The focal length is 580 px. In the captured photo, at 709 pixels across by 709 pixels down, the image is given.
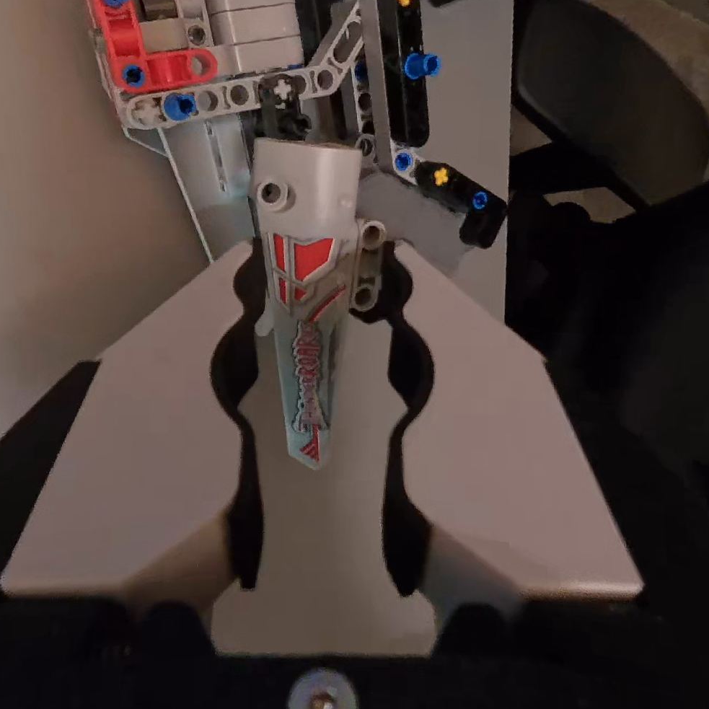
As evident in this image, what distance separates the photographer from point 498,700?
54 mm

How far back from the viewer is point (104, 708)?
2.03 inches

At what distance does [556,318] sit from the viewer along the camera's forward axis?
310 mm

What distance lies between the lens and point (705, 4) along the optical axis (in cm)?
155.4

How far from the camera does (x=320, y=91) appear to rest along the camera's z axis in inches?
5.53

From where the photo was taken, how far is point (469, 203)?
0.16 meters

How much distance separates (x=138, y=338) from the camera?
0.10 metres

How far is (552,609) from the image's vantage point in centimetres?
6.6

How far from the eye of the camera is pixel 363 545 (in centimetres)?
23.2
